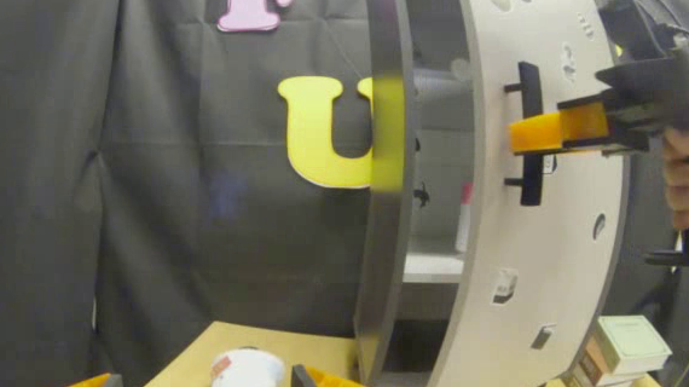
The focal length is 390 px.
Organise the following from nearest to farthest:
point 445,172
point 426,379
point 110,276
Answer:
point 426,379 → point 445,172 → point 110,276

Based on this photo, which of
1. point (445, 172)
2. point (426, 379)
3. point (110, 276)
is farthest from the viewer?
point (110, 276)

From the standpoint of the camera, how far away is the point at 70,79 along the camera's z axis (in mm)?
837

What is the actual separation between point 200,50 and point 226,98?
192 mm

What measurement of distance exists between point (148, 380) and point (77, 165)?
2.737ft

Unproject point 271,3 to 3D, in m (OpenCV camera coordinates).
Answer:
(-0.171, -0.626, 0.990)

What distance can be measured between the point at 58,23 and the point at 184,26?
1.248ft

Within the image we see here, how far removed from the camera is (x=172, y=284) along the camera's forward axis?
3.308 feet

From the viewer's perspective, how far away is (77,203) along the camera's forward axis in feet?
2.886

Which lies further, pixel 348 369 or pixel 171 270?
pixel 171 270

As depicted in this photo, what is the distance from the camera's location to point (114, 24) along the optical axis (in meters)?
0.950

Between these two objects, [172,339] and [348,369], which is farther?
[172,339]

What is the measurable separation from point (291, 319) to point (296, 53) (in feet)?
2.733

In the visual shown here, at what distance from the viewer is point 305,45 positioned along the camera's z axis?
99.5 cm

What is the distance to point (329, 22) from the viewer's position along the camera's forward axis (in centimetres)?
99.9

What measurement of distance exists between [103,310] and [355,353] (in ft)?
2.541

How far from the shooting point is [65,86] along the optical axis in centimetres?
81.8

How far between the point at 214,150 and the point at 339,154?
0.332 metres

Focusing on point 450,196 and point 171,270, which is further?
point 171,270

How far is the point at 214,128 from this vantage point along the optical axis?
3.215ft

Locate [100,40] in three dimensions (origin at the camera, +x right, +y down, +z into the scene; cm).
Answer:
(-69.7, -54.1, 91.2)

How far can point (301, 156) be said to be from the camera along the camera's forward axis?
98.1cm

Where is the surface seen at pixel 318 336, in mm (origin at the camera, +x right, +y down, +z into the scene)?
(-48, 451, 1021)
